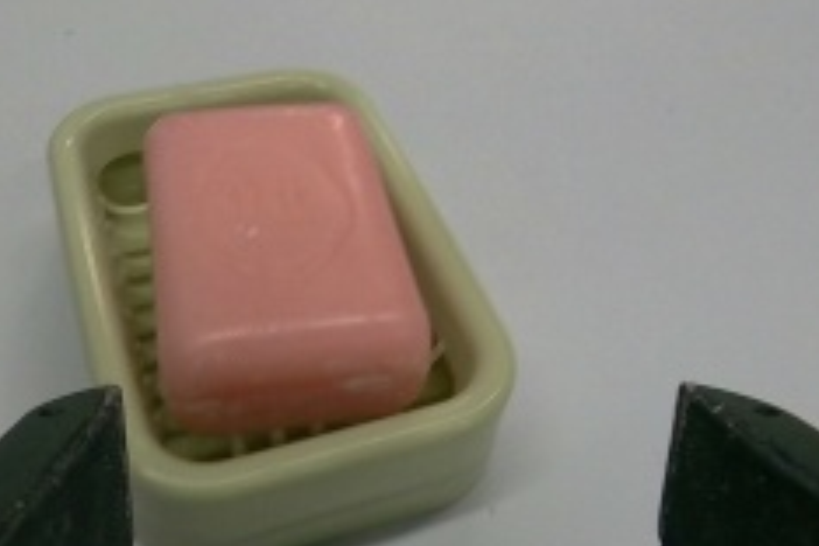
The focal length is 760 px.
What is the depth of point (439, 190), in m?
0.229
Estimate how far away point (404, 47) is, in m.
0.271
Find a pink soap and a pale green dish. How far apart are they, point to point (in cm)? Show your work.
Pink soap: pixel (285, 264), depth ≈ 15.2 cm
Pale green dish: pixel (460, 432), depth ≈ 14.8 cm
Difference across the image ≈ 4.8 cm
Depth difference = 15.2 - 14.8 = 0.4 cm
Distance = sqrt(difference across the image^2 + depth difference^2) = sqrt(4.8^2 + 0.4^2) = 4.8 cm
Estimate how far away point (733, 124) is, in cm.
25.4
